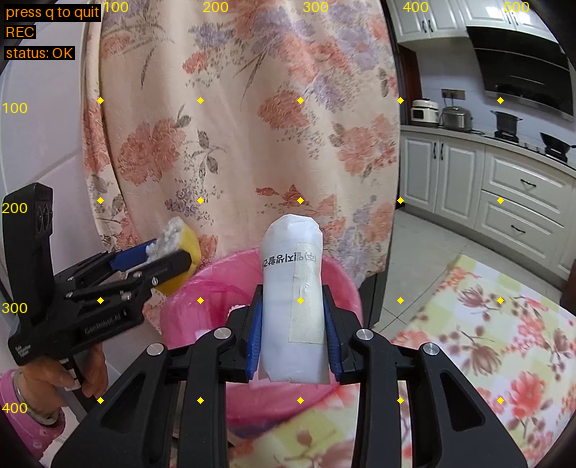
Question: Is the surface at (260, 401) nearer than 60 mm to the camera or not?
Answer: No

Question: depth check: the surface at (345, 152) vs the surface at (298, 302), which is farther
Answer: The surface at (345, 152)

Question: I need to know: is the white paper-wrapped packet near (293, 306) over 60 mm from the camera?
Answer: Yes

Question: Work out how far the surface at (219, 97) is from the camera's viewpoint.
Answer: 290 mm

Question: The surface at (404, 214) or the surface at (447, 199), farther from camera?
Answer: The surface at (404, 214)

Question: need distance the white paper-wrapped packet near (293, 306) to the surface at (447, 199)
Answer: 1792 mm

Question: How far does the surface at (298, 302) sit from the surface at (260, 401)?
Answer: 123 mm

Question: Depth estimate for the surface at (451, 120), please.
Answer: 1210 mm

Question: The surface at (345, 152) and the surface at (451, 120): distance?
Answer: 1573 mm

